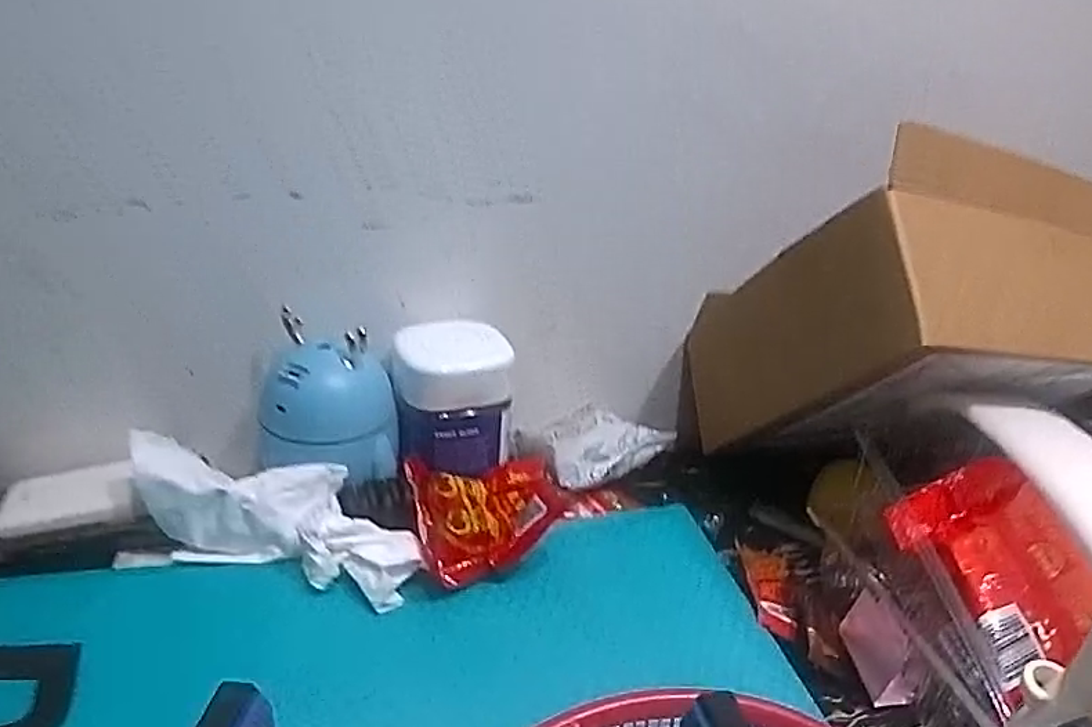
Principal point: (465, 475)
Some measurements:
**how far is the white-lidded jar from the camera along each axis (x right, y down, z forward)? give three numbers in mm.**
[-9, -67, 488]

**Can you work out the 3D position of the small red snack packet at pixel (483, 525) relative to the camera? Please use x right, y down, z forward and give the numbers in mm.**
[8, 22, 465]

